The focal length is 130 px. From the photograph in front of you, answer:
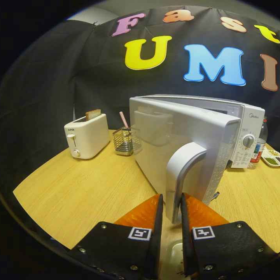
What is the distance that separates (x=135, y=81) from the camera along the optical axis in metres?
0.707

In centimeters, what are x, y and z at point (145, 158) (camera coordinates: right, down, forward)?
(1.2, 5.0, 29.5)

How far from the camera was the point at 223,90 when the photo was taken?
528 mm

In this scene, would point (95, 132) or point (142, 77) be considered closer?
point (95, 132)

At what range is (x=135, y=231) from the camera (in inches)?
2.56

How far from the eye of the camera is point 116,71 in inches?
28.26

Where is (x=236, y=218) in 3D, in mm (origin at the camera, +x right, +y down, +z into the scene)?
(190, 195, 160)

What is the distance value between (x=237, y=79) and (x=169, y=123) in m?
0.651

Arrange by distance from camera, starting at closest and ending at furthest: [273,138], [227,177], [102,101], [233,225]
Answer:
[233,225]
[227,177]
[273,138]
[102,101]

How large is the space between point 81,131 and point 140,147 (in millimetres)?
258

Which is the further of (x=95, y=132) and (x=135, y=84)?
(x=135, y=84)

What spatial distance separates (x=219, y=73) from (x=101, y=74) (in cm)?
75.2

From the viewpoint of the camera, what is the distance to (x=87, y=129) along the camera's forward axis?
46.3 centimetres

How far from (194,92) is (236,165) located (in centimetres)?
49.7

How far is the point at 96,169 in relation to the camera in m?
0.434

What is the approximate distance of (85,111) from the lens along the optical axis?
0.897 metres

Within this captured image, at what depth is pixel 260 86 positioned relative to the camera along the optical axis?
39.8 cm
